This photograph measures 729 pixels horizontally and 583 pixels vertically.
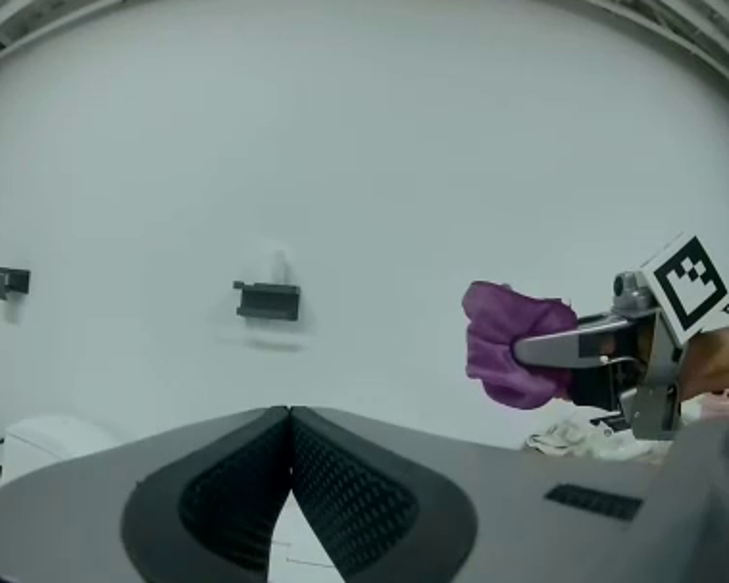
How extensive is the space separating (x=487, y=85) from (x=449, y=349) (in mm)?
882

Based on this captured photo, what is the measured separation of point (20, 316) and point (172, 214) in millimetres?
841

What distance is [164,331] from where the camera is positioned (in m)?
0.73

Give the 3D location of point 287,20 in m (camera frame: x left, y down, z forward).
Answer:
(0.227, -1.009, 0.793)

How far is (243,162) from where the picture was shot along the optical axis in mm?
769

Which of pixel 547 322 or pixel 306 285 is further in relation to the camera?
pixel 306 285

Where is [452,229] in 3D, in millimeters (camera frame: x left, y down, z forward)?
(-258, -173, 838)

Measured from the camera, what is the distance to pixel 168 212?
0.74 m

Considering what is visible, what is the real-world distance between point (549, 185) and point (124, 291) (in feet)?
4.66

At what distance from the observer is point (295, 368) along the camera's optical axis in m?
0.78

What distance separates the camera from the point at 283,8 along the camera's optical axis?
79.3 centimetres

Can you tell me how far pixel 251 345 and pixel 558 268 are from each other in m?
0.96

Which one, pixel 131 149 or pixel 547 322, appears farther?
pixel 131 149

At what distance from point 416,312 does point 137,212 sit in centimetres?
92.2

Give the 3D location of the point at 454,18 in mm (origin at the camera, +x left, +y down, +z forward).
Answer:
(-417, -1032, 874)

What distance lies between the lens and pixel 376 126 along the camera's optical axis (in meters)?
0.82

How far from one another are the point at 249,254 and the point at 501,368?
2.302ft

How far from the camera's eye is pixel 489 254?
2.787 ft

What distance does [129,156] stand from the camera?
0.72 m

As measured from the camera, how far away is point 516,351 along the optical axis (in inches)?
9.87

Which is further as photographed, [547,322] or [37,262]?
[37,262]
